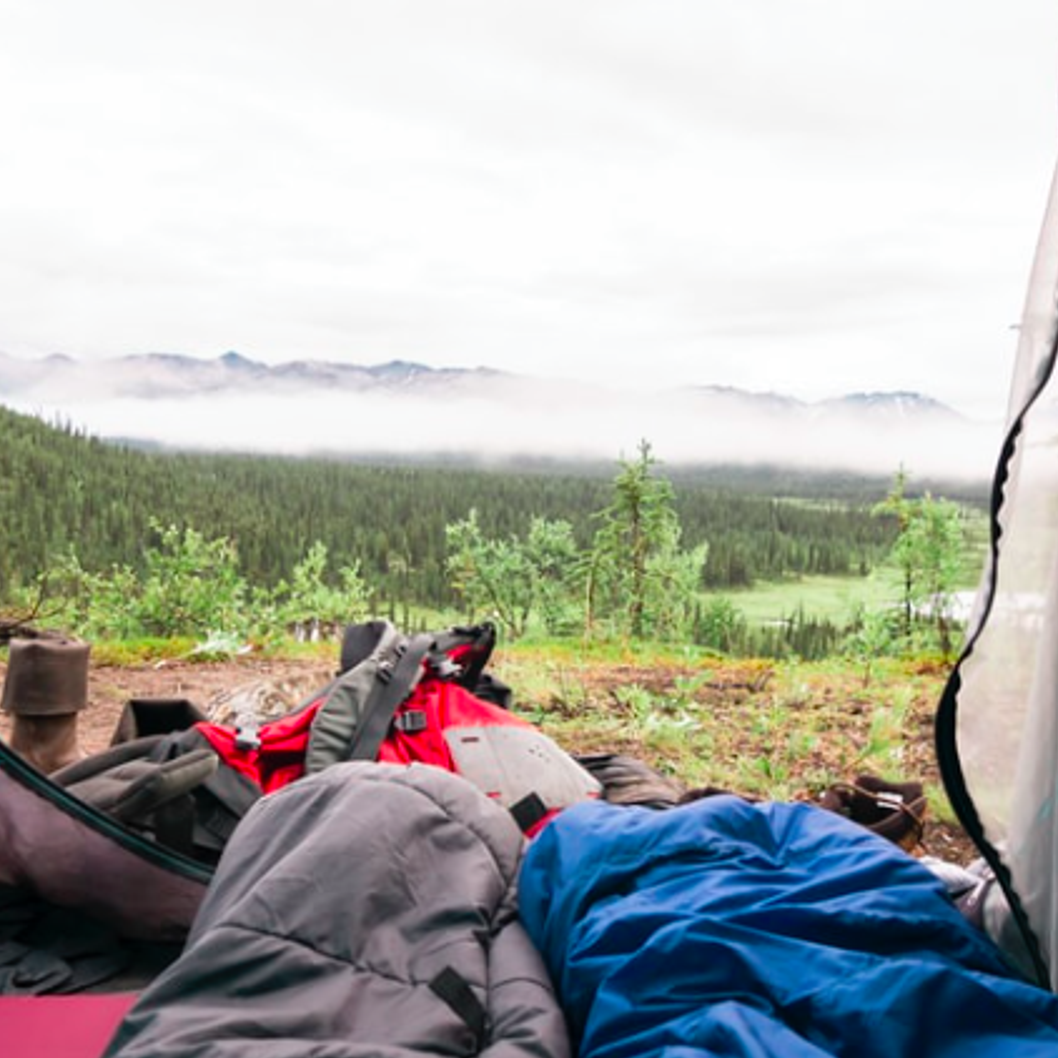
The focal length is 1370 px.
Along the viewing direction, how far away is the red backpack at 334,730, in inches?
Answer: ~73 inches
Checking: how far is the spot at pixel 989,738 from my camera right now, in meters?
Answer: ~1.31 meters
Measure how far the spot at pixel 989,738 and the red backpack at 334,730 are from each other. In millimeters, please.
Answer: ~879 millimeters
